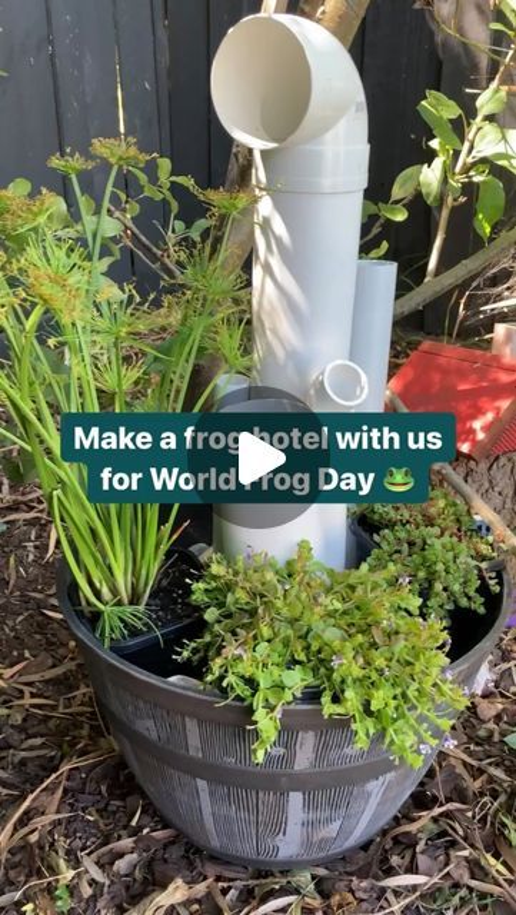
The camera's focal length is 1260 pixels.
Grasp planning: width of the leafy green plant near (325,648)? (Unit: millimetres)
280 mm.
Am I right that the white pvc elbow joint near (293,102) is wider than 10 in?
No.
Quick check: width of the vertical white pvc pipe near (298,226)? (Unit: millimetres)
100 mm.
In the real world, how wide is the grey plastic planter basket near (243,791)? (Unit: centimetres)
39.4 cm.
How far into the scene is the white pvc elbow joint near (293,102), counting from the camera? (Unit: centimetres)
117.9 cm.
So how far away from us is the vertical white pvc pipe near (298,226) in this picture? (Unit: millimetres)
1242 mm.
